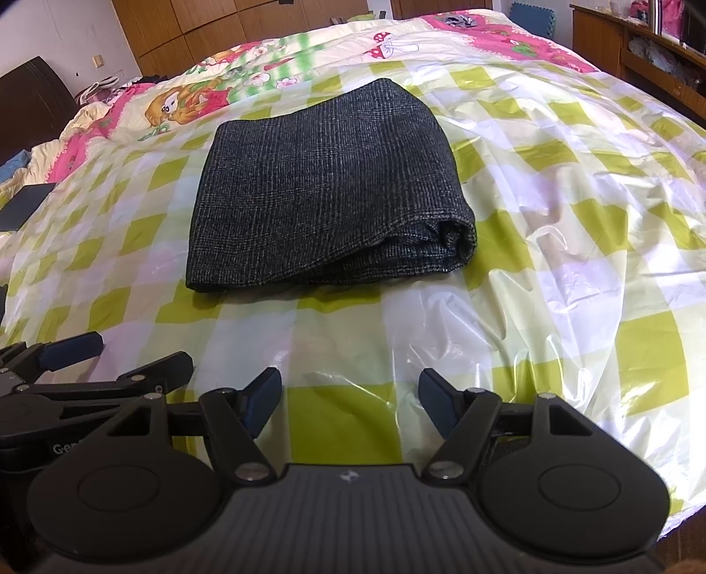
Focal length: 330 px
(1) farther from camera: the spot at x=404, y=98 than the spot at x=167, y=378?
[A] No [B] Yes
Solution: B
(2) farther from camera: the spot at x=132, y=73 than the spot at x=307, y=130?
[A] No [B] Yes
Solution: B
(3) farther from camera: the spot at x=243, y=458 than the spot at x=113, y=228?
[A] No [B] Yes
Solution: A
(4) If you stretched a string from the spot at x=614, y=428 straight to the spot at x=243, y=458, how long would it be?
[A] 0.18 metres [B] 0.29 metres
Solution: A
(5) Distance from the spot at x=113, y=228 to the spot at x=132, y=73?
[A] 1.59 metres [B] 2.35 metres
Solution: B
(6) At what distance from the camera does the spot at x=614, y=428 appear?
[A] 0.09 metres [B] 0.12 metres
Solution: B
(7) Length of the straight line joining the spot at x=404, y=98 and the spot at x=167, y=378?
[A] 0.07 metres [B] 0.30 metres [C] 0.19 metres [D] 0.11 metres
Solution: B
